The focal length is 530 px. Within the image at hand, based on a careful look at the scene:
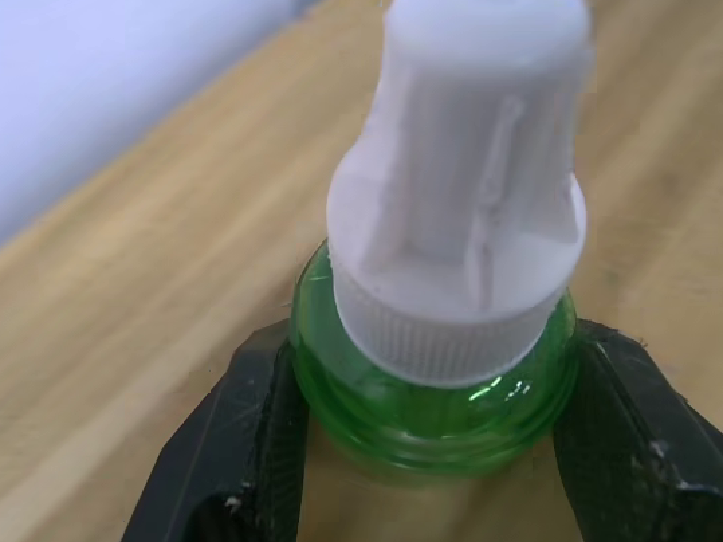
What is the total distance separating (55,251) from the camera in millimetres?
116

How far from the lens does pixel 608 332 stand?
0.080 m

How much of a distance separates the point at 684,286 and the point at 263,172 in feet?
0.311

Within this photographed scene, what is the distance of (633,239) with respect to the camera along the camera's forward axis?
111mm

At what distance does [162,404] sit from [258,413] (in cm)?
4.0

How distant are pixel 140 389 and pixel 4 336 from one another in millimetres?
31

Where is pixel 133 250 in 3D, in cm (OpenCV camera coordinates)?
(-4.9, -0.4, 11.6)

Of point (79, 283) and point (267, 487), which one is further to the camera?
point (79, 283)

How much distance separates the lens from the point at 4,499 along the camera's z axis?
0.089 metres

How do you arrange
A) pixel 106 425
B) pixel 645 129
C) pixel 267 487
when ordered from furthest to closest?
pixel 645 129, pixel 106 425, pixel 267 487

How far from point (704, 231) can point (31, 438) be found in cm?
13.9

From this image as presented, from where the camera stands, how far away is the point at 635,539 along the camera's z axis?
0.201 ft

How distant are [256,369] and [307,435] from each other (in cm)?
1.8

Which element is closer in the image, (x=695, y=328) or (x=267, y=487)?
(x=267, y=487)

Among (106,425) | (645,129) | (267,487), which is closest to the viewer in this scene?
(267,487)

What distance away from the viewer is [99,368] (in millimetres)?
101

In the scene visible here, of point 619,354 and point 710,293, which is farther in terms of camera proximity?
point 710,293

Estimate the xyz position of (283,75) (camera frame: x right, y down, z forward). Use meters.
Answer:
(-0.021, -0.052, 0.145)

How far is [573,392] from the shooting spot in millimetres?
76

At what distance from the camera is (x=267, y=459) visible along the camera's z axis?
6.2 cm

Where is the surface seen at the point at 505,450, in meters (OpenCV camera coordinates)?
(0.020, 0.025, 0.073)

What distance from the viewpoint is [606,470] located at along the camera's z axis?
0.219ft

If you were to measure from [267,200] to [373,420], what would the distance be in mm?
66
